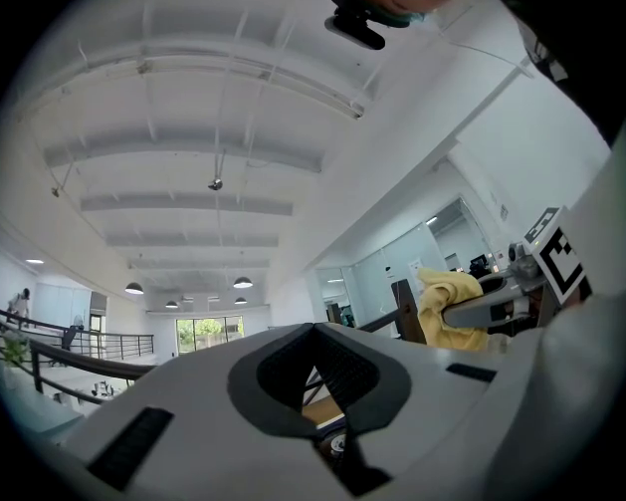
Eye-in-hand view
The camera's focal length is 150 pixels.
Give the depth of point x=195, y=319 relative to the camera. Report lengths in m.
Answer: It's about 4.70 metres away.
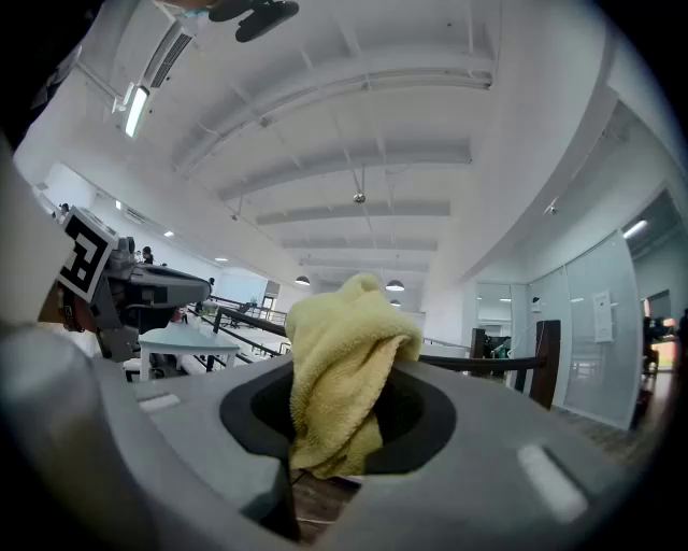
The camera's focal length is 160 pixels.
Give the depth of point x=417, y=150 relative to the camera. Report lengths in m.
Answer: It's about 2.02 metres away.
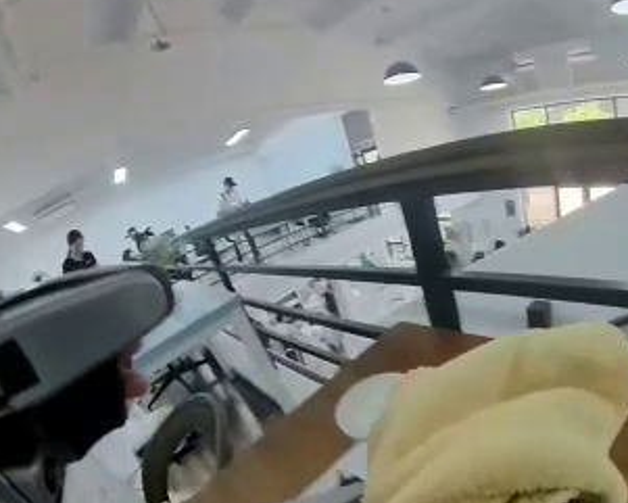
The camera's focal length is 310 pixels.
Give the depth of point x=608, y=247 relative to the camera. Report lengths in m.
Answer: It's about 1.20 metres away.
